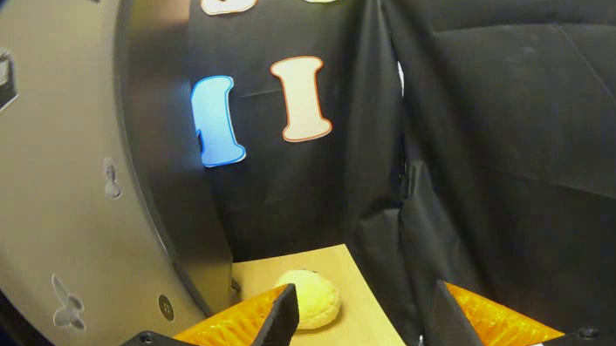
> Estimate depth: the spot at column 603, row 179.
It's roughly 30.1 centimetres from the lens.
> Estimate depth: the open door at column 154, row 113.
It's roughly 37.7 centimetres from the lens.
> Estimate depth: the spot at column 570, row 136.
It's roughly 36.0 centimetres from the lens.
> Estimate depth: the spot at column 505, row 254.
It's roughly 55.3 centimetres from the lens.
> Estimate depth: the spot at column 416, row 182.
It's roughly 86.5 centimetres from the lens.
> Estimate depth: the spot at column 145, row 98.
It's roughly 34.4 centimetres from the lens.
